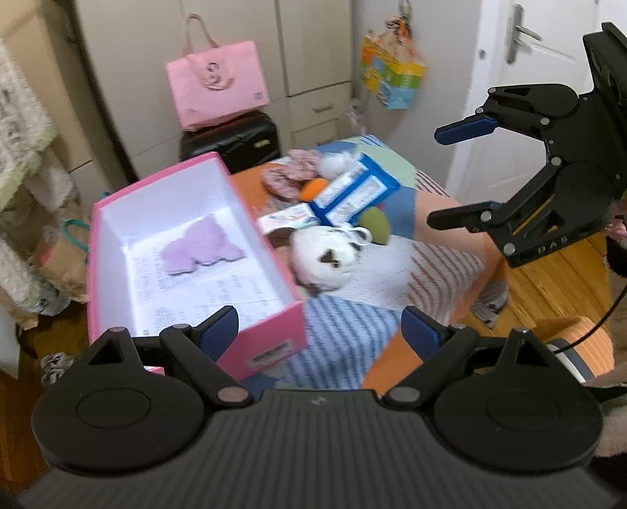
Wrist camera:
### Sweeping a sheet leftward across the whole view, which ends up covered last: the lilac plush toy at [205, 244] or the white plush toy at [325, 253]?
The lilac plush toy.

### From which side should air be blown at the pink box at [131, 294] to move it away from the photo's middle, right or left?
Right.

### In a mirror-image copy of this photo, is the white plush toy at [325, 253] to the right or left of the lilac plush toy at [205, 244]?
Left.

